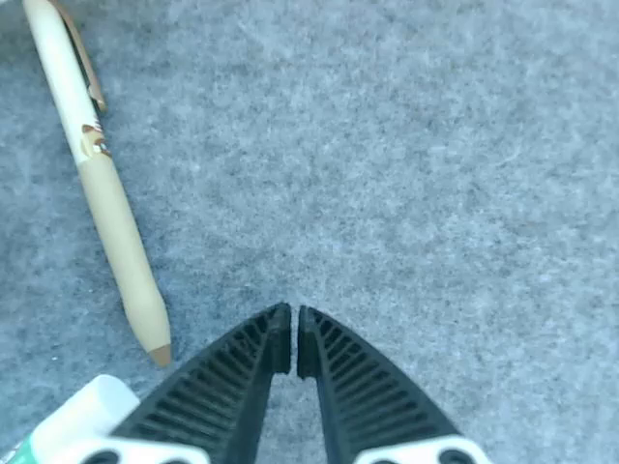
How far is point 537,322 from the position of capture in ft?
0.438

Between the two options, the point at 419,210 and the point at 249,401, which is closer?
the point at 249,401

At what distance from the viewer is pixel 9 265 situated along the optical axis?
0.454 feet

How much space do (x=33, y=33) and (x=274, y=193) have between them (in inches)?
3.77

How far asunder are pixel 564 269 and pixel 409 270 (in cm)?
4.8

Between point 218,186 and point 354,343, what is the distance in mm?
69

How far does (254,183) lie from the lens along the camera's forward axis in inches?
5.57

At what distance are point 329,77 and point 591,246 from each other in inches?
3.92

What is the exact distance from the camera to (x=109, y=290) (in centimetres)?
13.7

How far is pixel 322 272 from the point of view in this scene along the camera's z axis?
13.7cm

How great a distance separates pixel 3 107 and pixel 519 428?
19.4cm

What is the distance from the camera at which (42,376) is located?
13.3cm

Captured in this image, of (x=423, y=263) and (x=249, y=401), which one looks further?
(x=423, y=263)

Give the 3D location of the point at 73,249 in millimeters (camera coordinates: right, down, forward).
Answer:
(-79, 6, 139)

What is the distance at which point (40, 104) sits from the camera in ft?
0.481

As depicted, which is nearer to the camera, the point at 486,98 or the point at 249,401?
the point at 249,401

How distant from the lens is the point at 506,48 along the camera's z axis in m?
0.147

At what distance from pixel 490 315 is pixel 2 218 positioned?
0.158 m

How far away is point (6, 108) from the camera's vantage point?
14.6 centimetres

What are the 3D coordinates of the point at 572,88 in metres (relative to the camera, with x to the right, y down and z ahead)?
(0.083, -0.048, 0.145)

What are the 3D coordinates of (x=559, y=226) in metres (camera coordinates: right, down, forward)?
(0.075, -0.002, 0.138)
